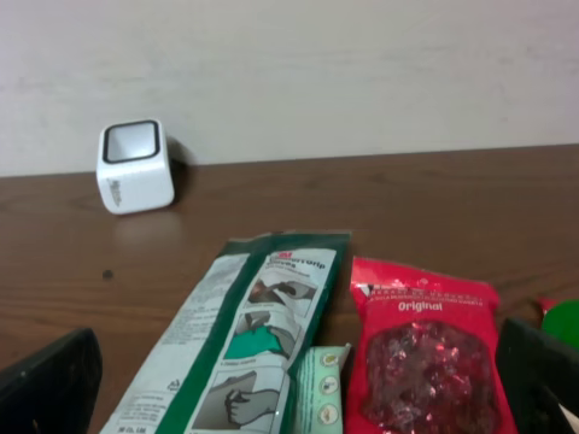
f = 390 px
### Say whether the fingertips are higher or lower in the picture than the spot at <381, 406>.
The fingertips are higher in the picture.

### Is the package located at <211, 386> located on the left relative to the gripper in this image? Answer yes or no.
yes

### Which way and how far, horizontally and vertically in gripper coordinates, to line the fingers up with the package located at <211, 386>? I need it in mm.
Move the gripper 50mm left and 125mm down.

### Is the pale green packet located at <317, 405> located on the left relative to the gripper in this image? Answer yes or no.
no

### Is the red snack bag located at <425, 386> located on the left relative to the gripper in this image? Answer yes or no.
no

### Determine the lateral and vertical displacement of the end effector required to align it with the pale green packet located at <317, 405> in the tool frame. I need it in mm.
Shift 15mm right and 128mm down.

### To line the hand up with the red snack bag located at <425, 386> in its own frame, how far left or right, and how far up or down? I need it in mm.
Shift 80mm right and 120mm down.

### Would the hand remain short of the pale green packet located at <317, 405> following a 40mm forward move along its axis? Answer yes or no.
yes

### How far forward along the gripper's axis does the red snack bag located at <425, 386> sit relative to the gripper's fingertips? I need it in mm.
I'd say 99mm.

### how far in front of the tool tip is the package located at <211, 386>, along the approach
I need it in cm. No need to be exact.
It's 10cm.

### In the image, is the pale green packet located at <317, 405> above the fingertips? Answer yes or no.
No.

